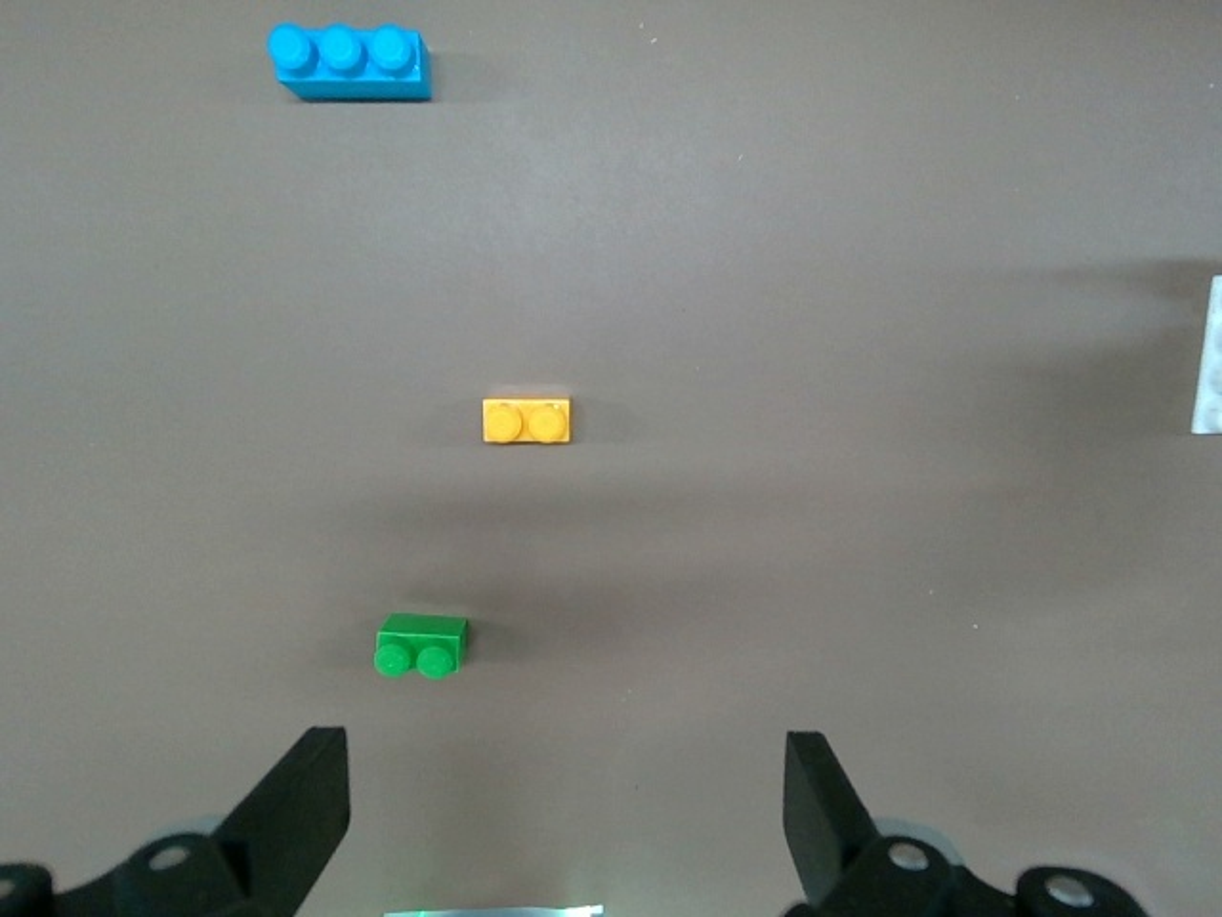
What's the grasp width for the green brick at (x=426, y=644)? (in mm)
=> 65 mm
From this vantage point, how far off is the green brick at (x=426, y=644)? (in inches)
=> 22.3 in
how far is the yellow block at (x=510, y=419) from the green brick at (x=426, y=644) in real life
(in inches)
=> 7.4 in
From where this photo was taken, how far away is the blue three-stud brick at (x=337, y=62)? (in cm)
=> 47.7 cm
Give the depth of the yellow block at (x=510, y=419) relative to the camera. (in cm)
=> 52.9 cm
